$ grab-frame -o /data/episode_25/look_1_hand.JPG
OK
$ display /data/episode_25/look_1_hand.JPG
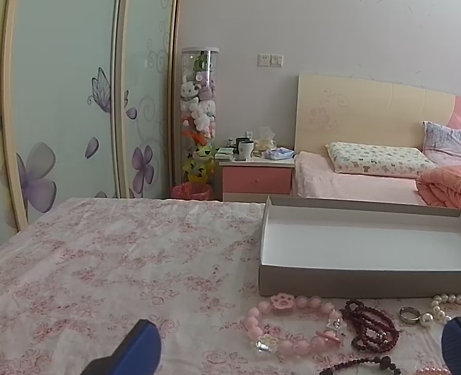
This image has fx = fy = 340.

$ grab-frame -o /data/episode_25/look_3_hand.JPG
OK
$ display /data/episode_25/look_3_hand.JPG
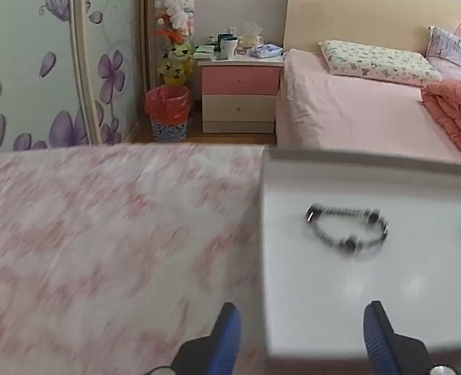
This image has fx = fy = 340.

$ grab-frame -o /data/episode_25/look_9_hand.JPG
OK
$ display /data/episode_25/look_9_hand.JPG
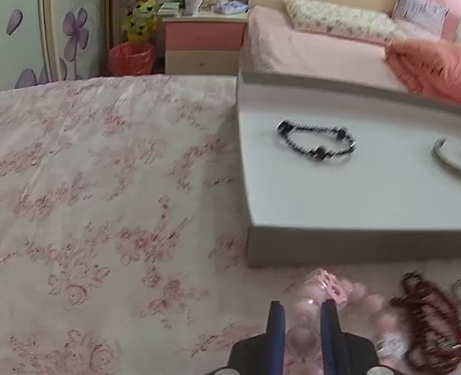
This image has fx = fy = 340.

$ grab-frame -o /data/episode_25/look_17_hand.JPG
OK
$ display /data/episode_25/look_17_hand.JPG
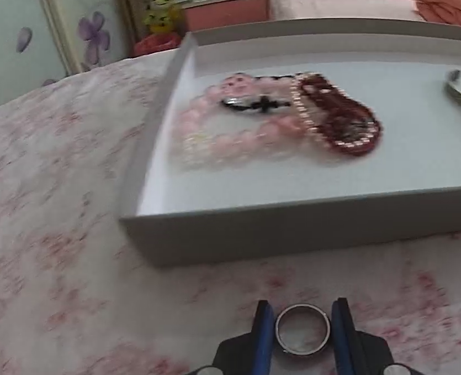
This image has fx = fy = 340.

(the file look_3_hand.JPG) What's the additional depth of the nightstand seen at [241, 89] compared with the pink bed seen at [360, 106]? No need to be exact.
2 ft farther.
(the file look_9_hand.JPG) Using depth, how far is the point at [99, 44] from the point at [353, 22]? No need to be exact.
5 ft
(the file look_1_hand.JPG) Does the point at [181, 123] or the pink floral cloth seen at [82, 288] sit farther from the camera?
The point at [181, 123].
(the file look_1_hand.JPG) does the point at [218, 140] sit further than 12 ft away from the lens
Nope
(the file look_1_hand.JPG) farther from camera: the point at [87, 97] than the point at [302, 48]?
Nope
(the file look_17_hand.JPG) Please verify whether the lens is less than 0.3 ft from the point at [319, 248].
Nope
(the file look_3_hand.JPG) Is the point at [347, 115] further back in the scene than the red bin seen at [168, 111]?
Nope
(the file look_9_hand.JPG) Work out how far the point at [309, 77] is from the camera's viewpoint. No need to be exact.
It's 1 ft away.
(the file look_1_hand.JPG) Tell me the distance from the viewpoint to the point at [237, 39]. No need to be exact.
The camera is 7 ft from the point at [237, 39].
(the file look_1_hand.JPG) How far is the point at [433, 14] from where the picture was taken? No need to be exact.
Estimated at 6 ft.
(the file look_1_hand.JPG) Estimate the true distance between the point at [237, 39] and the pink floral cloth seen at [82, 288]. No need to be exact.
It's about 7 ft.
